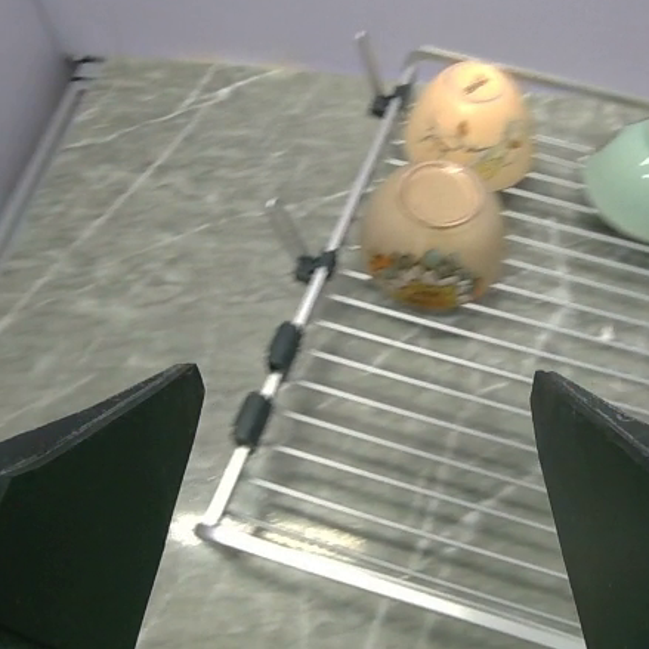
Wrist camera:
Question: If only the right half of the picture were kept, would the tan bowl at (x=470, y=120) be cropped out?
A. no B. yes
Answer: A

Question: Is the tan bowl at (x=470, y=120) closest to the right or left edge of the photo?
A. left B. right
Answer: B

